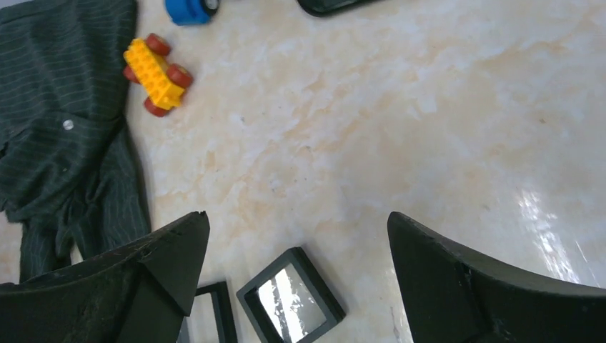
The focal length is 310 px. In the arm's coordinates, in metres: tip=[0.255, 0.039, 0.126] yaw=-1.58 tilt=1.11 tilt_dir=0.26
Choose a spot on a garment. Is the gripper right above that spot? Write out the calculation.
Garment: at (70, 194)
Where the gripper would land: (364, 221)
Error right in the picture ≈ -0.376 m
Error up in the picture ≈ 0.035 m
Picture right, in the arm's axes = (cos(yaw), sin(yaw)) = (cos(-1.58), sin(-1.58)) = (-0.009, -1.000)
Picture up, in the arm's axes = (-sin(yaw), cos(yaw)) = (1.000, -0.009)
Move = error right * picture right + error up * picture up = -0.376 * (-0.009, -1.000) + 0.035 * (1.000, -0.009) = (0.038, 0.376) m
New position = tip + move = (0.255, 0.039) + (0.038, 0.376) = (0.293, 0.415) m
Length of the move = sqrt(0.038^2 + 0.376^2) = 0.378 m
Lined up (within 0.02 m)? 0.378 >= 0.02, so no
